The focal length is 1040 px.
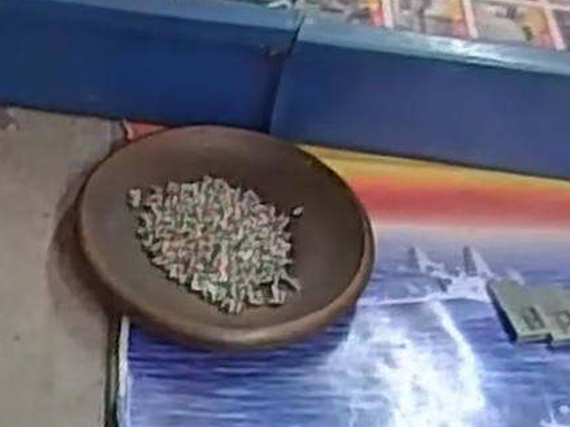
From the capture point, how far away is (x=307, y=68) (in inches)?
16.79

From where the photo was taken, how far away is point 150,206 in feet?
1.37

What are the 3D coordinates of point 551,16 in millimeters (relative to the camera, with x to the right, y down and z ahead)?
(148, -110, 584)

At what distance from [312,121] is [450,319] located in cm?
10.3

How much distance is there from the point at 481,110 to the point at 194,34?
0.13 m

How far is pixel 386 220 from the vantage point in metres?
0.45

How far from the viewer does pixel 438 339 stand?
411 millimetres

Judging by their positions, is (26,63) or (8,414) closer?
(8,414)

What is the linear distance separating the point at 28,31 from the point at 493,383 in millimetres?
226

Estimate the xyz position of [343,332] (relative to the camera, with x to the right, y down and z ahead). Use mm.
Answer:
(21, 44, 402)

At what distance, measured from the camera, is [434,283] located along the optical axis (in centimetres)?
43.1

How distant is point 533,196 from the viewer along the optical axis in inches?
18.68

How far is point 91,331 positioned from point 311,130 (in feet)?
0.45

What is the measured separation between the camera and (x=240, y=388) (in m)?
0.38

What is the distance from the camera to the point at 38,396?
0.37 m

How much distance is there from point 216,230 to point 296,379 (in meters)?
0.07

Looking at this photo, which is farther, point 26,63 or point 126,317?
point 26,63

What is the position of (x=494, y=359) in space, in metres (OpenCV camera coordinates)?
(0.078, 0.054, 0.407)

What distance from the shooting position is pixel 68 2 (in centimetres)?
40.3

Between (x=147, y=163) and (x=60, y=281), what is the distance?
0.06 meters
